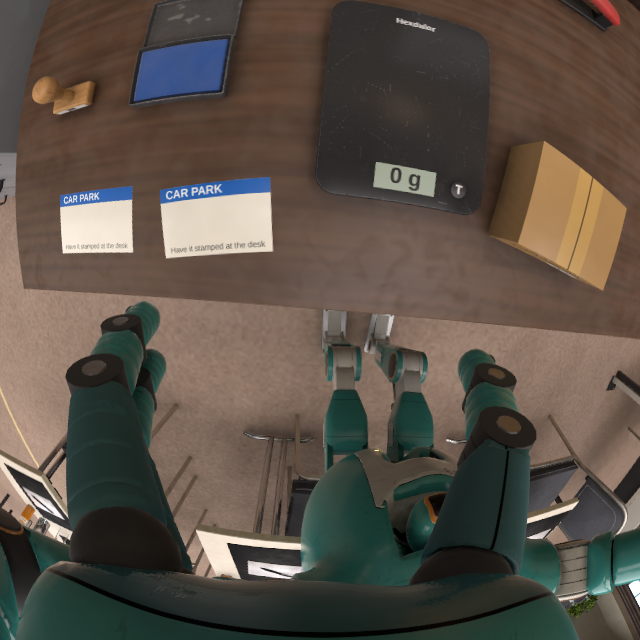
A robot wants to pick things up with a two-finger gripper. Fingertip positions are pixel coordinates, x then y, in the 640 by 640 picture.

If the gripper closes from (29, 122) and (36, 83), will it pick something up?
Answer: No

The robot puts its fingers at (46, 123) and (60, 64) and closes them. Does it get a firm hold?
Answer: Yes

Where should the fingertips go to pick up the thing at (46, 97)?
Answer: [[50, 114], [58, 72]]

